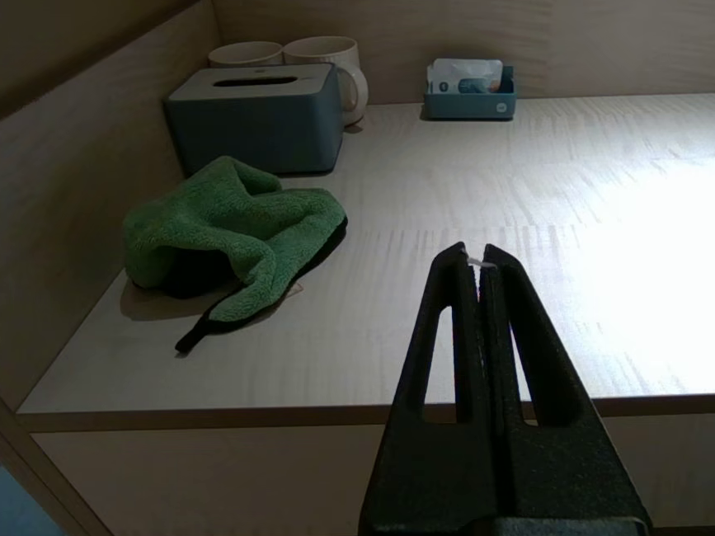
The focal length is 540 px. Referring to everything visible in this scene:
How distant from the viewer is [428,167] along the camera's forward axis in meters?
0.593

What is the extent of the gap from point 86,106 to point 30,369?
0.207 metres

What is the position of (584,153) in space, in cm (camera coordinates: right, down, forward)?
(25.8, -13.0, 58.1)

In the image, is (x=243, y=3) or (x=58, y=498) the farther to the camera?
(x=243, y=3)

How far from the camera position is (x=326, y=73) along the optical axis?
593 millimetres

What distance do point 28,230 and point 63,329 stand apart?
0.252ft

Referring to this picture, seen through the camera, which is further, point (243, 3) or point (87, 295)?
point (243, 3)

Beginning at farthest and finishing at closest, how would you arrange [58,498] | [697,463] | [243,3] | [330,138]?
[243,3], [330,138], [58,498], [697,463]

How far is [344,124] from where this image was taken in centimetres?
68.6

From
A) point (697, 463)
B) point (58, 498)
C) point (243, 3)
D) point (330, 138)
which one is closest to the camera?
point (697, 463)

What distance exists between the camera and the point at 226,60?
2.182 ft

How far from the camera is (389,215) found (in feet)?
1.693

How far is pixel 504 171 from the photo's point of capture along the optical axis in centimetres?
56.4

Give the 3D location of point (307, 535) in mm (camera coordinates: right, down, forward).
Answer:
(-40, 219, 438)

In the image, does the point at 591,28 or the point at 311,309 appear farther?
the point at 591,28

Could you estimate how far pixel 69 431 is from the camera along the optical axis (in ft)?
1.235

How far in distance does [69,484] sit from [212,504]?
0.339 feet

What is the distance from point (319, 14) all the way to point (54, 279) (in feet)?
1.545

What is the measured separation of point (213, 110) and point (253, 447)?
34.7 centimetres

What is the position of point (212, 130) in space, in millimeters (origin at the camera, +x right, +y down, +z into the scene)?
(-145, -140, 575)

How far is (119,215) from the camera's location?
1.619 ft

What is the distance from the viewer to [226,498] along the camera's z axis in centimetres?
41.1

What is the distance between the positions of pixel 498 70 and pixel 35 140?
1.667ft
